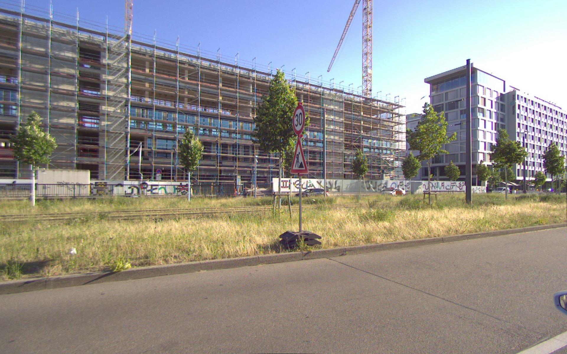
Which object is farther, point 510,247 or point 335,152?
point 335,152

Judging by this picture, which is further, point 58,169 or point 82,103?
point 82,103

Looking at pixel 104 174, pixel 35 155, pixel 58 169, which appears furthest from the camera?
pixel 104 174

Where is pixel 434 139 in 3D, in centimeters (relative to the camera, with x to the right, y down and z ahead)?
(875, -224, 1709)

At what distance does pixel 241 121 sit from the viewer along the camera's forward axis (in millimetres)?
48799

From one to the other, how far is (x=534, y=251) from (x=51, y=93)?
4633 cm

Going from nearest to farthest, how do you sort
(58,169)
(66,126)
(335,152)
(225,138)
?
(58,169) → (66,126) → (225,138) → (335,152)

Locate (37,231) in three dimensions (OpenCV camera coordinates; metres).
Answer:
(-7.21, 1.46, 8.43)

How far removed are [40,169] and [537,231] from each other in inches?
1559

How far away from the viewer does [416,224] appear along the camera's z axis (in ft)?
27.9

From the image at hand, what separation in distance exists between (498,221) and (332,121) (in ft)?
170

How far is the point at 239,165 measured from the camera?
4864 cm

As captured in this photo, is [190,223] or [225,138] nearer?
[190,223]

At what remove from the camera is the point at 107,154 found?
38544 millimetres

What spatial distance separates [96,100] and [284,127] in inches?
1488

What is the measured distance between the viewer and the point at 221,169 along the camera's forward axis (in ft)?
154

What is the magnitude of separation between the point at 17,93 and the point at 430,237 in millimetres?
45231

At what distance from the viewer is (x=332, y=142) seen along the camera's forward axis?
59.8 metres

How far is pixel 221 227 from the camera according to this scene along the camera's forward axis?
323 inches

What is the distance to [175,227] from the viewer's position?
9075 mm

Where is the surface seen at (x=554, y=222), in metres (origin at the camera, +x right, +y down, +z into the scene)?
(9.62, 1.50, 10.42)

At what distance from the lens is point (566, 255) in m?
6.04

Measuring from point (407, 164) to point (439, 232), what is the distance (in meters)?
35.0
